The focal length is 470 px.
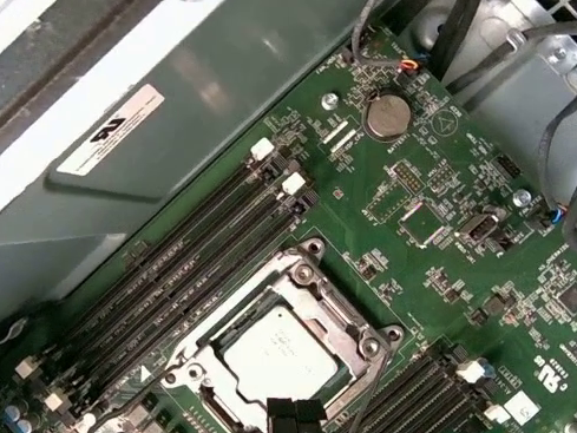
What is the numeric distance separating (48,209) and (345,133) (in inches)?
5.60

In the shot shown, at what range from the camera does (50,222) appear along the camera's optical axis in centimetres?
12.9

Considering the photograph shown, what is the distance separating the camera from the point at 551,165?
239 mm

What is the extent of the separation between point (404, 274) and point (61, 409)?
173 mm

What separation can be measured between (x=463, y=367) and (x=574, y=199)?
0.084m

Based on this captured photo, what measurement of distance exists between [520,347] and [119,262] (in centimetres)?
19.5

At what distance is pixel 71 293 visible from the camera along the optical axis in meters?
0.223

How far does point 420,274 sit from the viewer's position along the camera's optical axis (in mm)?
225

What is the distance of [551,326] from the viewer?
0.226 metres

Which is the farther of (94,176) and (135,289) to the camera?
(135,289)

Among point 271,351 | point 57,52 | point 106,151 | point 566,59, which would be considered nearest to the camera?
point 57,52

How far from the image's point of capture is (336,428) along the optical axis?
223mm

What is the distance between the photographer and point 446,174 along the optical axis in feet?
0.738

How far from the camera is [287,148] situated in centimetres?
22.3

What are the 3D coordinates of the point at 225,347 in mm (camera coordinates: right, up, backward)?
(-29, -61, -217)

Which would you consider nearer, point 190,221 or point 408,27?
point 190,221

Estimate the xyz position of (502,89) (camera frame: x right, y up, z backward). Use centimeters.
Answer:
(10.7, 6.4, -24.0)
